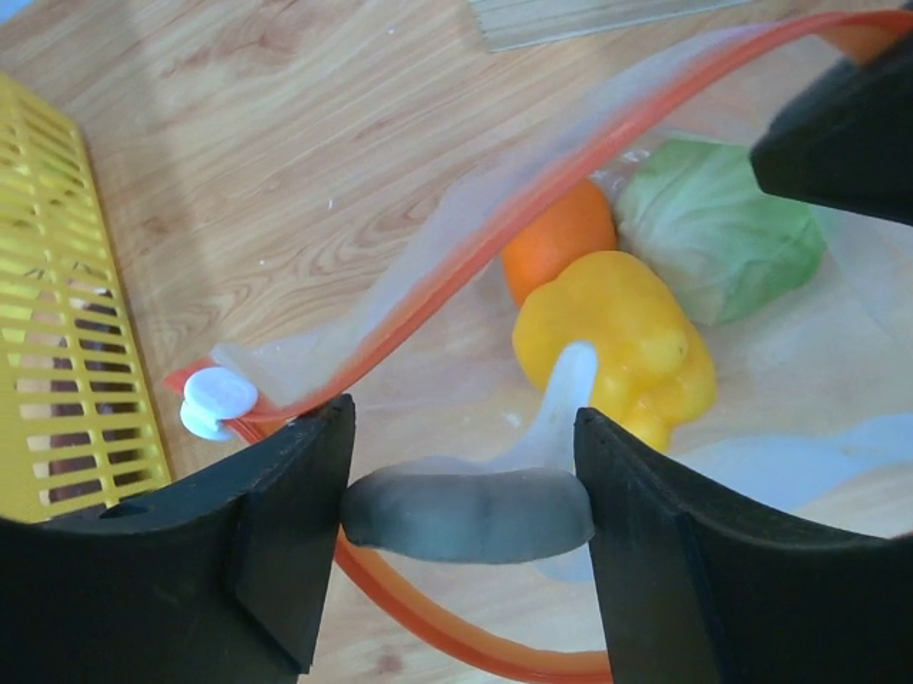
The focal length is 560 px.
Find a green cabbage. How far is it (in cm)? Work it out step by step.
Position in the image: (715, 220)
Endpoints: (647, 159), (783, 294)
Apparent size = sqrt((783 - 647)**2 + (294 - 159)**2) = 192 px
True size ~ 8.5 cm
Depth = focal length * true size / apparent size = 560 * 8.5 / 192 = 24.8 cm
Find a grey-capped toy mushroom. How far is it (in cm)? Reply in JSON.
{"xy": [464, 516], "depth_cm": 11.1}
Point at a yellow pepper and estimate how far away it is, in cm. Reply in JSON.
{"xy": [614, 335], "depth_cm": 24.0}
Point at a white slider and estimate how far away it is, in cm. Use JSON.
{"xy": [216, 396], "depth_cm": 12.8}
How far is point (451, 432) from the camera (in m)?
0.35
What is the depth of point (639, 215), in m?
0.25
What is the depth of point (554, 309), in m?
0.26
